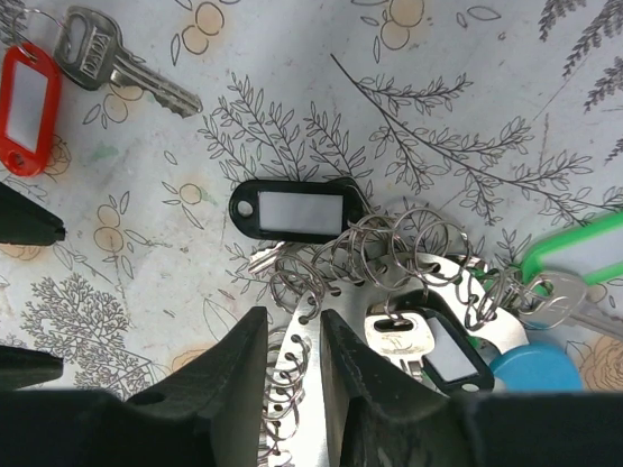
[request] If the photo is trimmed a little at a time from the bottom, which of the red tag @ (29, 92) or the green tag @ (606, 249) gets cut off first?
[reply] the green tag
[request] Pulling the red tag @ (29, 92) to centre it in the picture: is the leading edge its left or right side?
[reply] right
[request] To swap the places of the red tag @ (29, 92) and the green tag @ (606, 249), which way in the image must the green tag @ (606, 249) move, left or right?
[reply] left
[request] Scanning the photo from top to bottom, do you reach the green tag @ (606, 249) after the red tag @ (29, 92)?
[reply] yes
